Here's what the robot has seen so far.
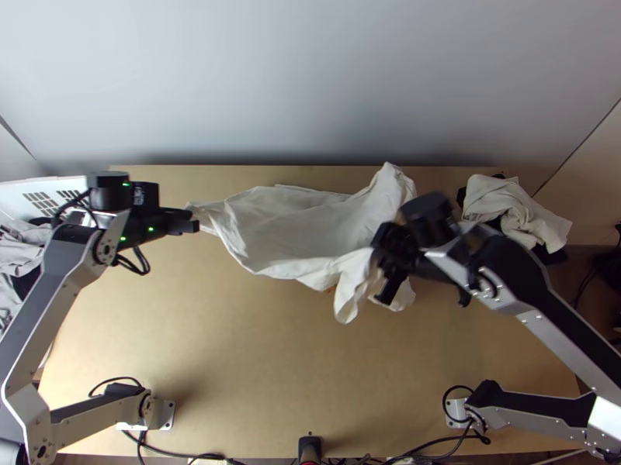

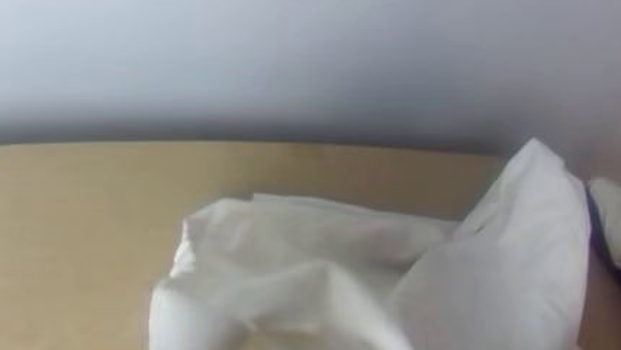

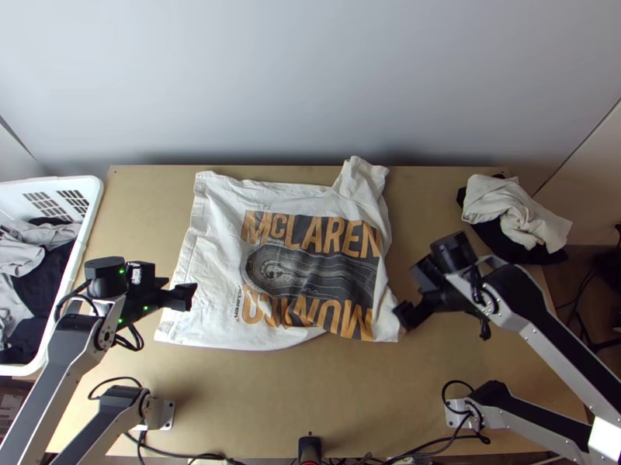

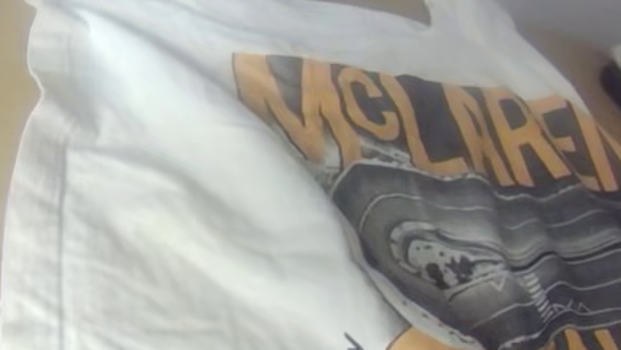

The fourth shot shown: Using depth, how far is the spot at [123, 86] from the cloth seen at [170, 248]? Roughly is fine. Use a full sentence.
distance from the spot at [123, 86] to the cloth seen at [170, 248] is roughly 124 millimeters
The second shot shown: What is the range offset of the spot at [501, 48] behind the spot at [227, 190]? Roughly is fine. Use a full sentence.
With the spot at [227, 190] set to zero depth, the spot at [501, 48] sits at 248 millimeters.
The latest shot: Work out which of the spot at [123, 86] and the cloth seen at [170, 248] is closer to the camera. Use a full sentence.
Looking at the spot at [123, 86] and the cloth seen at [170, 248], the camera sits closer to the cloth seen at [170, 248].
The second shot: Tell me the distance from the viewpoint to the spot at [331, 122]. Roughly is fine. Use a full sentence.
From the lens, the spot at [331, 122] is about 695 millimeters away.
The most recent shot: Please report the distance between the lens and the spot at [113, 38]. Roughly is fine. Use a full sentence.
The estimated depth of the spot at [113, 38] from the camera is 315 millimeters.
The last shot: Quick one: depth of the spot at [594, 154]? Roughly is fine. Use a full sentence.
Along the camera's viewing axis, the spot at [594, 154] is 447 millimeters out.
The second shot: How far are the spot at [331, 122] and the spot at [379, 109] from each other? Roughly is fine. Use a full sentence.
The distance of the spot at [331, 122] from the spot at [379, 109] is about 73 millimeters.
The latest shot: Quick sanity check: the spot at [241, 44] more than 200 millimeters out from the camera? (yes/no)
Yes
